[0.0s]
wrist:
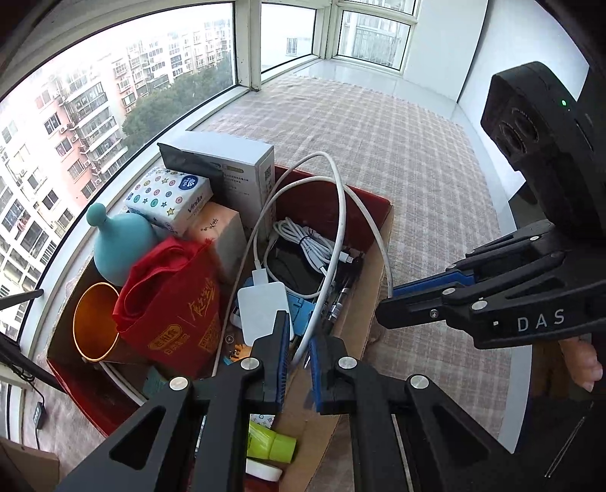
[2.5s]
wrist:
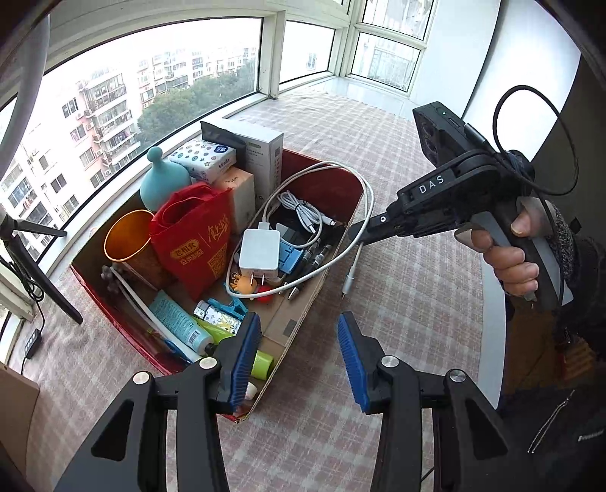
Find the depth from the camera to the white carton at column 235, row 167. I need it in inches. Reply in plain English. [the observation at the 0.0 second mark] Somewhere near 7 inches.
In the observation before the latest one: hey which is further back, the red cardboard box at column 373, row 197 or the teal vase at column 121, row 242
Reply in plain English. The more distant is the red cardboard box.
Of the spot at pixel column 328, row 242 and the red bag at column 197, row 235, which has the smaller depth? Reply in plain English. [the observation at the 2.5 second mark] the red bag at column 197, row 235
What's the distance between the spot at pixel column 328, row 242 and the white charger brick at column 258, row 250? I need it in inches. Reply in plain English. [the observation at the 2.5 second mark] Best guess: 4 inches.
